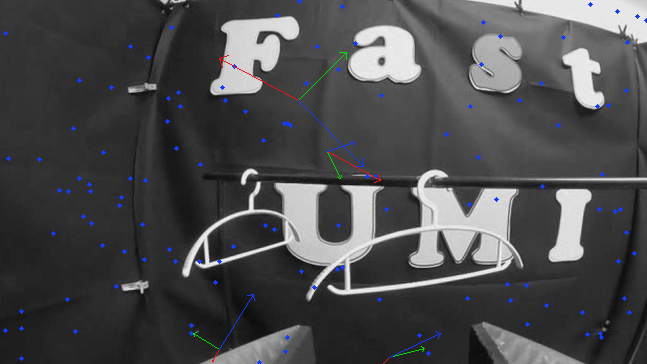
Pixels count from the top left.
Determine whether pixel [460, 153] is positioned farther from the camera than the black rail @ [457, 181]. Yes
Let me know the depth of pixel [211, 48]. Close to 112.0 cm.
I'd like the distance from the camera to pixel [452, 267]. 98.3 cm.
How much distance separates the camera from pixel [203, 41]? 112.5 cm.
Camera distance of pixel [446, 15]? About 100.0 cm from the camera.
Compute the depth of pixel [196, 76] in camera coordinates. The camera is 112.2 cm from pixel [196, 76].
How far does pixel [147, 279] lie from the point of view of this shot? Around 104.9 cm.
